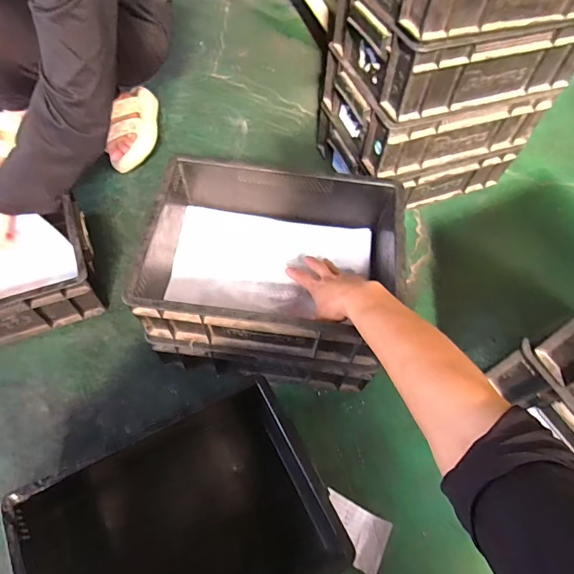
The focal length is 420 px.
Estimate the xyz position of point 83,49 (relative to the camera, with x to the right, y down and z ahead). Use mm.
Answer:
(-270, -313, 561)

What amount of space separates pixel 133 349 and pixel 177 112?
2.008ft

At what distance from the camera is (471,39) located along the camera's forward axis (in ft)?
1.882

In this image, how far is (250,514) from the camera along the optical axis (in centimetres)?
57.3

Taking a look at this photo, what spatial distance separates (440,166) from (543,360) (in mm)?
438

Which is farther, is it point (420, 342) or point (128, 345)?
point (128, 345)

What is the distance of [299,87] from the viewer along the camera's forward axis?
41.95 inches

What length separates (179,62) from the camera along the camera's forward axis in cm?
109.2

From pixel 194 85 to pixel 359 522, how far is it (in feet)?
3.348

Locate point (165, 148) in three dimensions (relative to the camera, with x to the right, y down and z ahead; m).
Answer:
(-0.273, -0.308, 0.942)

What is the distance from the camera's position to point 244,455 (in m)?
0.604

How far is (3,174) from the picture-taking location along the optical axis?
64.3 cm

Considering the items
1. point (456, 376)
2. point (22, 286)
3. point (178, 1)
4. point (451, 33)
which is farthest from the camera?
point (178, 1)

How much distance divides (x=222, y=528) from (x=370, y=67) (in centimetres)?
73.1

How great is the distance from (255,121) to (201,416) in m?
0.700

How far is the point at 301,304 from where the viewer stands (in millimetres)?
609

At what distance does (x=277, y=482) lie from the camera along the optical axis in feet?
1.937

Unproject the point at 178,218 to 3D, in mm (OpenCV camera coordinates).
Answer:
(-164, -103, 633)

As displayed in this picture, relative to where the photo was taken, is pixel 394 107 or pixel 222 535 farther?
pixel 394 107

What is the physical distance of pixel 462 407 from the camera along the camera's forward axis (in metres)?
0.303

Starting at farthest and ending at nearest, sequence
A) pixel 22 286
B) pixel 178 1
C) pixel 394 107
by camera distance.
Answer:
pixel 178 1
pixel 22 286
pixel 394 107

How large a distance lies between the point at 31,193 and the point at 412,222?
687mm

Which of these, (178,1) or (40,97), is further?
(178,1)
